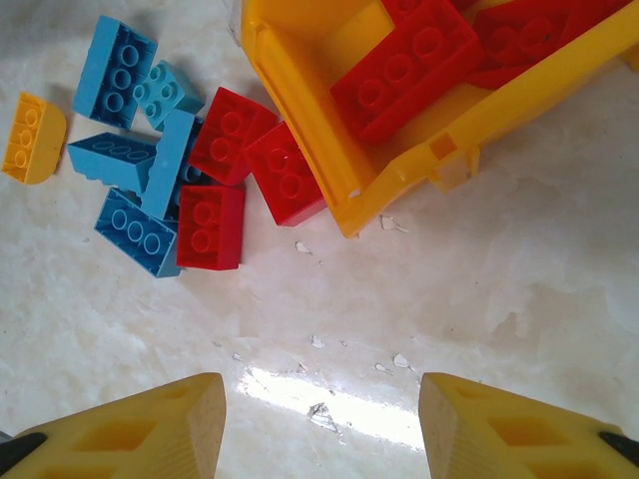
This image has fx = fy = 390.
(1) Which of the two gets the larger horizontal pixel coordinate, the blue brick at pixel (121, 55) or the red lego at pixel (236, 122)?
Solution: The red lego
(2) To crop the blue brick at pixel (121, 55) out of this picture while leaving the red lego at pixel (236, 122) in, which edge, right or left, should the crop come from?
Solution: Left
